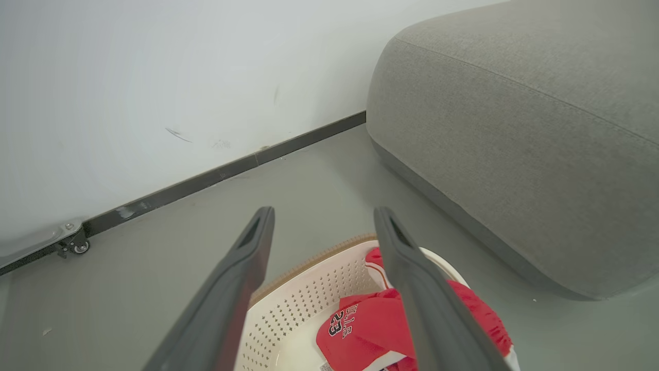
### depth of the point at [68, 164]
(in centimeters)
51.8

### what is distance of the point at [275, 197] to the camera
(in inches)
27.0

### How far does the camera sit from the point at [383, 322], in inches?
12.2

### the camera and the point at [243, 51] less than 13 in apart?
Nope.

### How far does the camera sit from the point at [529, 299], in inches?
18.5

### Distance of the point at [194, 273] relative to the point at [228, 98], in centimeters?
42.6

